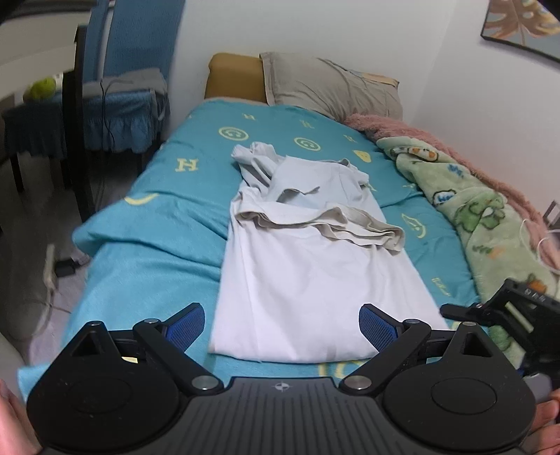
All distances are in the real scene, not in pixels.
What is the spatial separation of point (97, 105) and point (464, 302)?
45.85 inches

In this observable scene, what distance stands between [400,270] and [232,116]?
64.2cm

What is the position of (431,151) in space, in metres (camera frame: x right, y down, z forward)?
(0.490, -0.305, 0.715)

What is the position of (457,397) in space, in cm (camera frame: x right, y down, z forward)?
(4.4, 3.8, 4.6)

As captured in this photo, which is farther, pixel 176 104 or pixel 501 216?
pixel 176 104

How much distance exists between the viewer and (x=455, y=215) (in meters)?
0.572

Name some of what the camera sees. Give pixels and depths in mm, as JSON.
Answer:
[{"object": "teal bedsheet", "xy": [147, 265], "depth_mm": 261}]

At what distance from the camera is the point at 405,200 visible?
62.9cm

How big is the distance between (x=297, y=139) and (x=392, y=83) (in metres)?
0.807

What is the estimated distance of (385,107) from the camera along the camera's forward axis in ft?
3.324

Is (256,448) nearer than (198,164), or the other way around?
(256,448)

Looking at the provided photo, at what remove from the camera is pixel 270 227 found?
0.331 metres

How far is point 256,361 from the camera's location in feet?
0.694

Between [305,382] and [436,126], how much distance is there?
1428 millimetres

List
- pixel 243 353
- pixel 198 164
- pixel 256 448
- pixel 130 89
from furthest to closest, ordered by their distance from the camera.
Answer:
pixel 130 89, pixel 198 164, pixel 243 353, pixel 256 448

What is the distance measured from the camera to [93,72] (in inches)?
31.22

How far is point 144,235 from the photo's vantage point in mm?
287

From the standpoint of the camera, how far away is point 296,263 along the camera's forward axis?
301 mm
